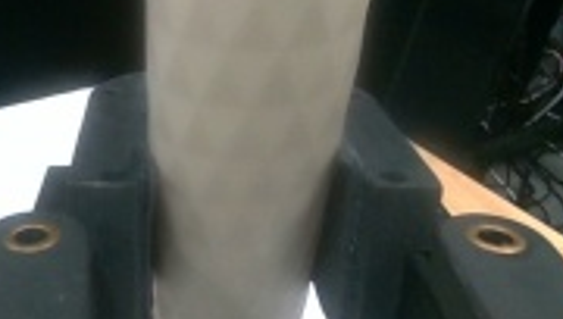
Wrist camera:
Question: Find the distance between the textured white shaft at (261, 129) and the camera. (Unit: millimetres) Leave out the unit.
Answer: 75

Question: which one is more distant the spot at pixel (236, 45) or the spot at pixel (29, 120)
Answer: spot at pixel (29, 120)

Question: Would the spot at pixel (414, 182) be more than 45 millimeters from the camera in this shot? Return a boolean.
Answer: True

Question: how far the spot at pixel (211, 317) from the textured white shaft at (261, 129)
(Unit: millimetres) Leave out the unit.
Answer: 31

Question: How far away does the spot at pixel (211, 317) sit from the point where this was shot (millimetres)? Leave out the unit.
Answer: 93

